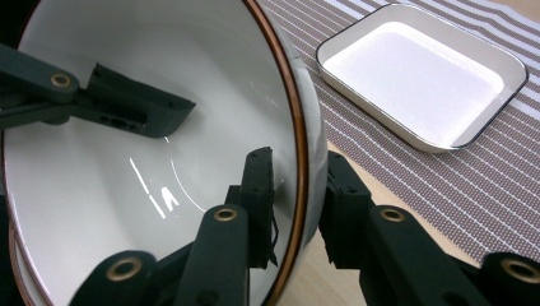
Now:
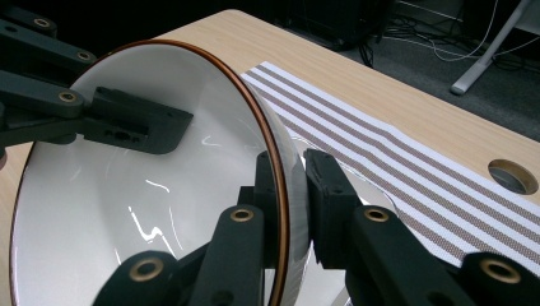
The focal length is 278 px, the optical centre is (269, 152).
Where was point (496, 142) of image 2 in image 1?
out of view
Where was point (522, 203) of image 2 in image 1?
out of view
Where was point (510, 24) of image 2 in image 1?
out of view
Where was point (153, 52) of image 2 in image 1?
out of view
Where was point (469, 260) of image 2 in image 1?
on the gripper
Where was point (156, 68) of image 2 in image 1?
out of view
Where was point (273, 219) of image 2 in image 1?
on the gripper
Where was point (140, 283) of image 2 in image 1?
on the gripper
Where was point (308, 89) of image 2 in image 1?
out of view
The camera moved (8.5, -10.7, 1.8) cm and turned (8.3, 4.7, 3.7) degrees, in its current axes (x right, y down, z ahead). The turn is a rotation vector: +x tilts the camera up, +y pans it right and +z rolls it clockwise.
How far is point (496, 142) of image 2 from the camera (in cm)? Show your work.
Match in image 1: out of view, so can't triangulate
Estimated depth ≈ 35.0 cm
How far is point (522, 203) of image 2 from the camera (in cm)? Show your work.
Match in image 1: out of view, so can't triangulate
Estimated depth ≈ 29.0 cm
